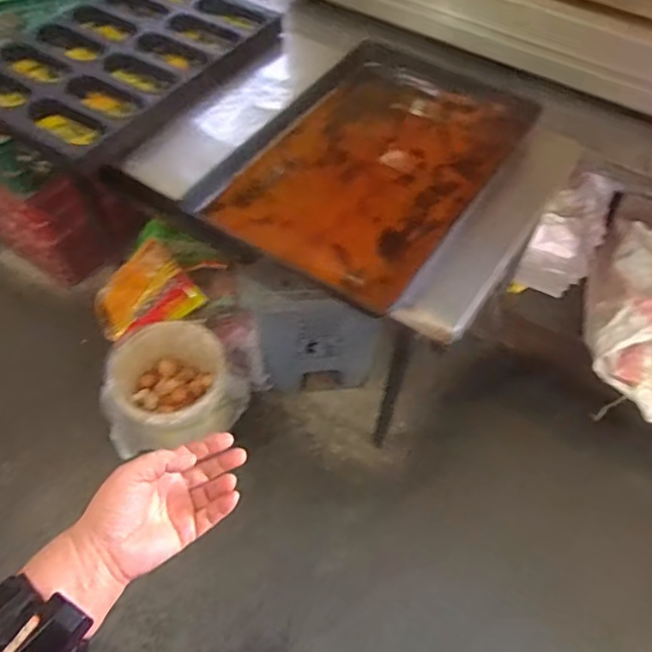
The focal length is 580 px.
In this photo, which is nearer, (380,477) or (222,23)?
(222,23)

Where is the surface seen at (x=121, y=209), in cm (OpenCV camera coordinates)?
(-63.4, -36.0, 180.0)

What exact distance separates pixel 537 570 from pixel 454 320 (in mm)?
929

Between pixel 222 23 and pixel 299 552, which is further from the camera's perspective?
pixel 299 552

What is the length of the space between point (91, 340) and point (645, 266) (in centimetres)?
155.9

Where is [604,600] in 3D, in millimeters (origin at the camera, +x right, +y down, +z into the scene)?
(676, 666, 1411)

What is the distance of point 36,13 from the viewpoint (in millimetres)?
1528

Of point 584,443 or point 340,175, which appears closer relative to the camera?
point 340,175

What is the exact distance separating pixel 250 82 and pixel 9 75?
49.3 cm

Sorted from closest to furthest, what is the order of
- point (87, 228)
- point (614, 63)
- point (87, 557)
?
1. point (87, 557)
2. point (614, 63)
3. point (87, 228)

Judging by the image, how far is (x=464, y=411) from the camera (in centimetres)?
161.5

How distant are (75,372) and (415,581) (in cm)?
107.7

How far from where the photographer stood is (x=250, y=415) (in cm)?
149.7

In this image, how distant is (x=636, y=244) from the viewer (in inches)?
57.65

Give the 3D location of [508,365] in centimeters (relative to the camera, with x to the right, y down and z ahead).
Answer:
(51.8, 11.3, 165.1)

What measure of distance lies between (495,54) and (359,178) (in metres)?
0.660

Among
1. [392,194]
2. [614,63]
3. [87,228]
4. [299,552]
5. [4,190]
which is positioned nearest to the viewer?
[392,194]

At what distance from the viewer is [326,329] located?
135.0 centimetres

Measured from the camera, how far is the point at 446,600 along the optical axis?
1.422m

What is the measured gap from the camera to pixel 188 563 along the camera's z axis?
1.362 m

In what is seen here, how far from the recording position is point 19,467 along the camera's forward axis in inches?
59.19

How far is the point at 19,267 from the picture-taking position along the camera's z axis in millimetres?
1889

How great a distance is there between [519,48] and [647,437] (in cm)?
106.7
